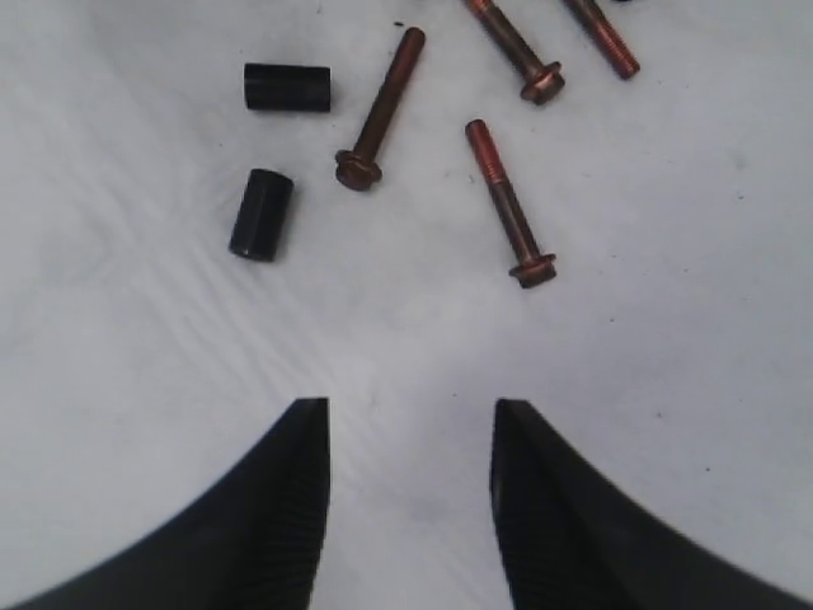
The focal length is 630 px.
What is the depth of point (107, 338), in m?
0.245
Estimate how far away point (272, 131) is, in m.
0.263
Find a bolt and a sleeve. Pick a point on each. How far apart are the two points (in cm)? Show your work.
Bolt: pixel (511, 202), depth: about 26.1 cm
Sleeve: pixel (262, 215), depth: about 23.8 cm
Gap in the image plane: about 9.9 cm
Depth gap = 26.1 - 23.8 = 2.3 cm
Distance = sqrt(gap in the image plane^2 + depth gap^2) = sqrt(9.9^2 + 2.3^2) = 10.2 cm
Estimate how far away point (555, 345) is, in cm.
26.4
